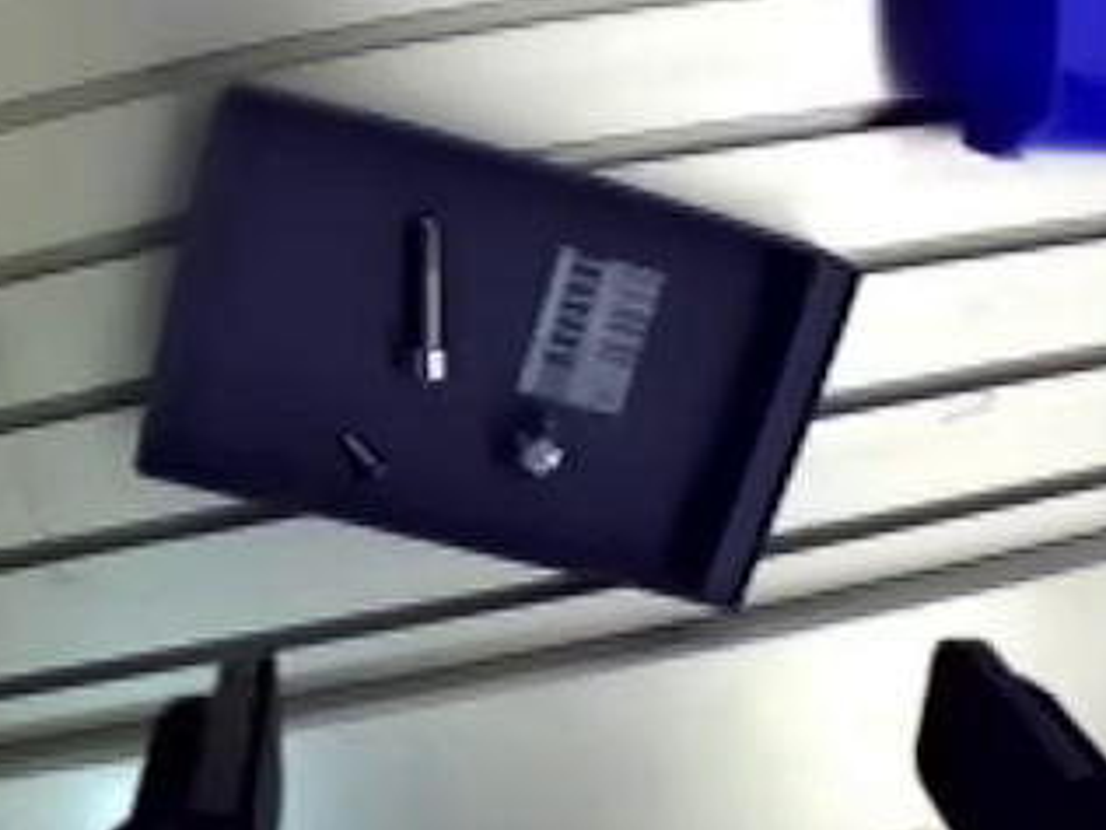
**Question:** Which direction on screen, down or up, brings the tray near [260, 281] to the short stub near [362, 453]?
**Answer:** Down.

**Question:** Which way along the image's horizontal axis does the bin near [1104, 120] need to go to meet the short stub near [362, 453]? Reply with left or right.
**Answer:** Left.

**Question:** Which horizontal direction does the pale label near [600, 323] take toward the bin near [1104, 120] in this image, right or left?
**Answer:** Right.

